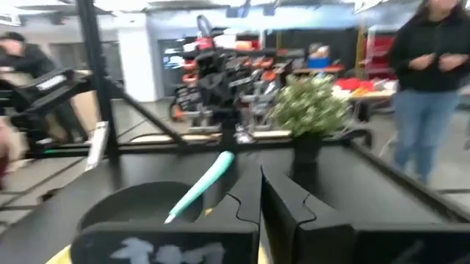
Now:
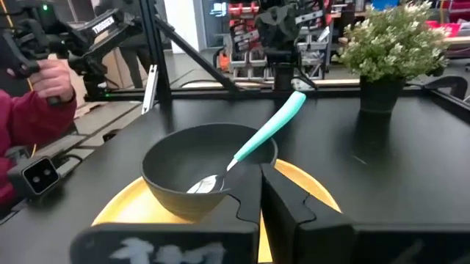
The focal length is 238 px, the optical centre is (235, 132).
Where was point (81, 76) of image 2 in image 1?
[23, 132]
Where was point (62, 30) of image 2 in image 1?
[4, 88]
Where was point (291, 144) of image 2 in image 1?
hidden
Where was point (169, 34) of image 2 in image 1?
[118, 94]
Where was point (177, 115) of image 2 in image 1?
[126, 170]
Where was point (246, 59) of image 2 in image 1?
[199, 110]
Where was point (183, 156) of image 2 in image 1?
[124, 214]
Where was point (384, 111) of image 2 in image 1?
[311, 161]
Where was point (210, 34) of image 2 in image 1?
[166, 84]
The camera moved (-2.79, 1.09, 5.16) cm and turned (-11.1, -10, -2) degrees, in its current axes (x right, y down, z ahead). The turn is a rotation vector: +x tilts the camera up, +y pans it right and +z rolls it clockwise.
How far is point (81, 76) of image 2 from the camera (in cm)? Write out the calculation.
In image 1: (23, 132)
Lens distortion: small
Corrected for the turn = (23, 132) rotated by (11.1, 10, 2) degrees = (86, 82)
Disparity in y = 82 - 76 = 6 px, too small to triangulate
Depth by eye ~ 72.1 cm
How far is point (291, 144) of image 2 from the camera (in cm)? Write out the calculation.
In image 1: hidden, so can't triangulate
Depth by eye ~ 42.4 cm
